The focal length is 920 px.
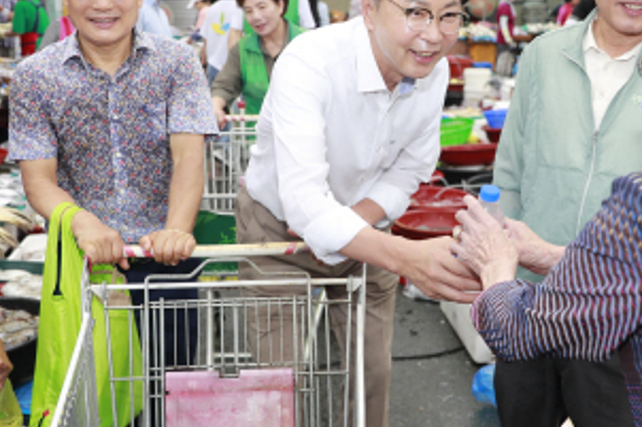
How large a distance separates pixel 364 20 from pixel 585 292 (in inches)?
54.7

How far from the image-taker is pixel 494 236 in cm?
192

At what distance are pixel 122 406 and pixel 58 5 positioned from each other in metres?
12.8

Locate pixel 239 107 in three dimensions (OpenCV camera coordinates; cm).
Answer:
(-55, -72, 631)

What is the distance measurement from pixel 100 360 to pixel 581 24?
1.60 m

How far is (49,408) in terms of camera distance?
95.4 inches

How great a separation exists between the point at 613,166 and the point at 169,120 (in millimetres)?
1356

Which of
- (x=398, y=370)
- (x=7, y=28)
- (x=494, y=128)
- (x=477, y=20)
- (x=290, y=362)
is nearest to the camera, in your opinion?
(x=290, y=362)

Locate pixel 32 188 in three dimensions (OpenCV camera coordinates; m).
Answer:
(-0.84, -0.08, 2.79)

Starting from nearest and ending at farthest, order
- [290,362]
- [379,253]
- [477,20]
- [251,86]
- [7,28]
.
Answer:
[379,253]
[290,362]
[251,86]
[7,28]
[477,20]

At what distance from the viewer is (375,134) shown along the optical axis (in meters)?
2.62

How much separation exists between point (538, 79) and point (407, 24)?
468 millimetres

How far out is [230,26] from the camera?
7.95 metres

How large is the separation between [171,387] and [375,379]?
0.80 metres

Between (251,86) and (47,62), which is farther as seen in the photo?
(251,86)

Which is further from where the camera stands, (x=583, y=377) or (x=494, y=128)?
(x=494, y=128)

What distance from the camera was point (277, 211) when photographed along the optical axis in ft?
9.27

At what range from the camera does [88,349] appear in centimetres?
230

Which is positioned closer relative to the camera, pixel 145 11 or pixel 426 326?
pixel 426 326

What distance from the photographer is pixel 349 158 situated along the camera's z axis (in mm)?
2643

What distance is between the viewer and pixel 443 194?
485 cm

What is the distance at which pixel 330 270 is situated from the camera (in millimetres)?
2787

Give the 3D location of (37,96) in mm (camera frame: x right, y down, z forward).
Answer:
(-838, -348, 2814)
